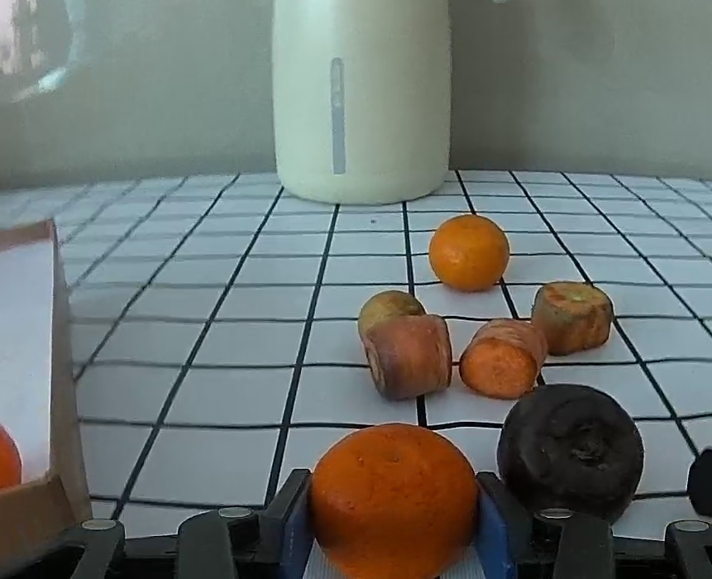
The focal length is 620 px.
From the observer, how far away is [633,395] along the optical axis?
0.706 feet

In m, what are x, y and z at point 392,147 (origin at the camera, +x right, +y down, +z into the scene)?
(0.024, -0.098, 0.417)

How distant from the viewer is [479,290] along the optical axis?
11.77 inches

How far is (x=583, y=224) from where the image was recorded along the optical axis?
0.394 meters

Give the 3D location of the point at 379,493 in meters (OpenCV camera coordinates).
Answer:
(0.005, 0.042, 0.124)

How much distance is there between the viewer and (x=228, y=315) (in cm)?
28.6

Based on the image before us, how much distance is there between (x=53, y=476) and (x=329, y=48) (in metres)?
0.342

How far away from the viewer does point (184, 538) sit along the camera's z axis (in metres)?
0.089

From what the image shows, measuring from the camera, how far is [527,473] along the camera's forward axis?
15.2 cm

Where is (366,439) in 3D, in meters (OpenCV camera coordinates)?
(0.002, 0.034, 0.136)

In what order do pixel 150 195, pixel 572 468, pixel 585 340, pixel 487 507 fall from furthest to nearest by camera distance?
pixel 150 195 → pixel 585 340 → pixel 572 468 → pixel 487 507

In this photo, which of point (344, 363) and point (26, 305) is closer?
point (344, 363)

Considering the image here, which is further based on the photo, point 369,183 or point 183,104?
point 183,104

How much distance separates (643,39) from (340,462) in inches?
20.71

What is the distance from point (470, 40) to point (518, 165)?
124 millimetres

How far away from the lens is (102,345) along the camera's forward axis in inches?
10.41

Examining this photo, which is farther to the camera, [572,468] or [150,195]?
[150,195]

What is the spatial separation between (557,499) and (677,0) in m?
0.525

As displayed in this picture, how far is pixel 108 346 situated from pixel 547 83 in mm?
436

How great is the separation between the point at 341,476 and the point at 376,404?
9.1 centimetres

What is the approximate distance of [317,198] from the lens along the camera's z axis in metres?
0.438

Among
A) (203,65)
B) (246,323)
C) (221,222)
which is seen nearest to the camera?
(246,323)

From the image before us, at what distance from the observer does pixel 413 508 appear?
12.2 centimetres
